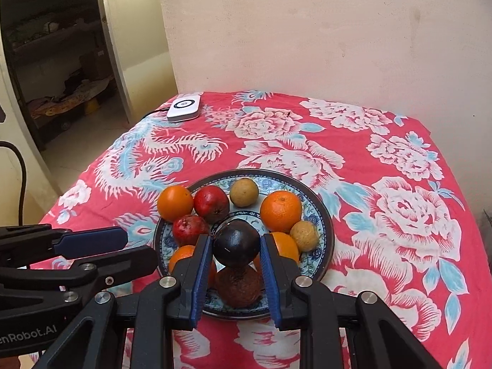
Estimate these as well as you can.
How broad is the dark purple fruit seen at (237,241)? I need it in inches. Best guess: 1.0 in.
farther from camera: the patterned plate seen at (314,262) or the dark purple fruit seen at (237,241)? The patterned plate lies farther out.
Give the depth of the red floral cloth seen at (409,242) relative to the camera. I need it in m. Close to 0.150 m.
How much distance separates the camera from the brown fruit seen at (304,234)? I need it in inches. That's 5.8 in.
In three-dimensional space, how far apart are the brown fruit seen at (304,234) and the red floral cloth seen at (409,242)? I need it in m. I'd say 0.112 m.
